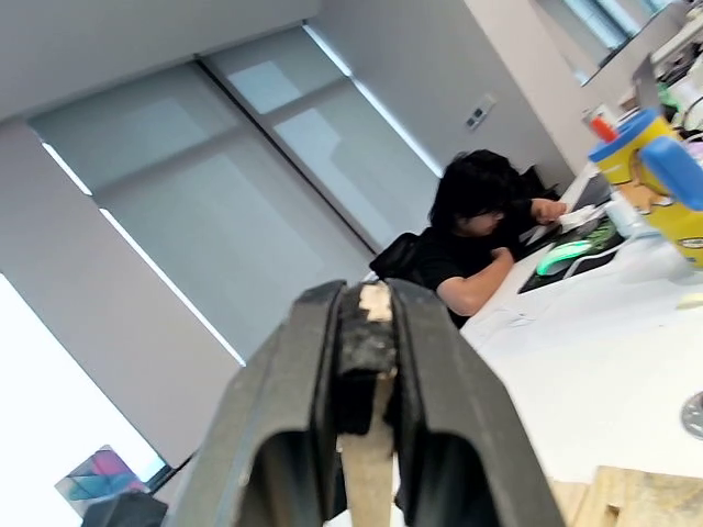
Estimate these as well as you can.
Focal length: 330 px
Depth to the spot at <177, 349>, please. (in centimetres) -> Roughly 156.0 cm.
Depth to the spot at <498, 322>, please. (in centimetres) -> Roughly 76.1 cm.
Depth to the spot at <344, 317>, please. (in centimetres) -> Roughly 7.8 cm.
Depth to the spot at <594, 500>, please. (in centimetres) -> Roughly 26.7 cm.
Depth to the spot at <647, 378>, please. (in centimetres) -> Roughly 35.7 cm.
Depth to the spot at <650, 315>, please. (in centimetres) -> Roughly 42.9 cm.
